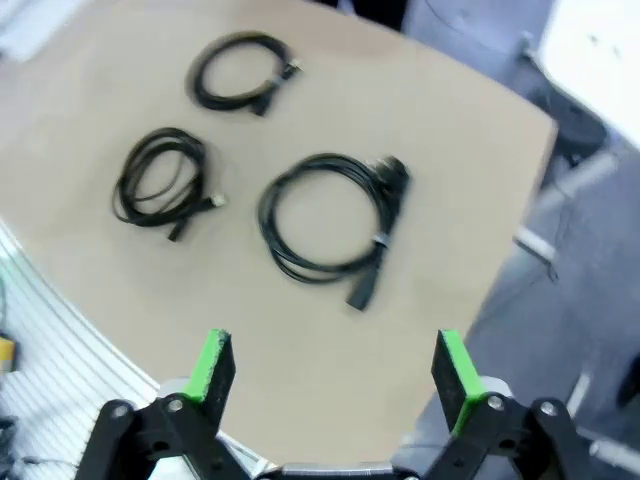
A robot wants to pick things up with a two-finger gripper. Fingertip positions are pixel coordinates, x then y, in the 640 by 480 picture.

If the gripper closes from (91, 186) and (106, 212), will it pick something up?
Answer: No

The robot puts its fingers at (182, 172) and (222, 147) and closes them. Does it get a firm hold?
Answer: Yes

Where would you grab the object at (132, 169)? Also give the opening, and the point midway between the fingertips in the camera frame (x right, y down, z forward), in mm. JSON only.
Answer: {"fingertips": [[126, 233], [148, 205]], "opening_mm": 48, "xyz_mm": [-243, -36, 435]}

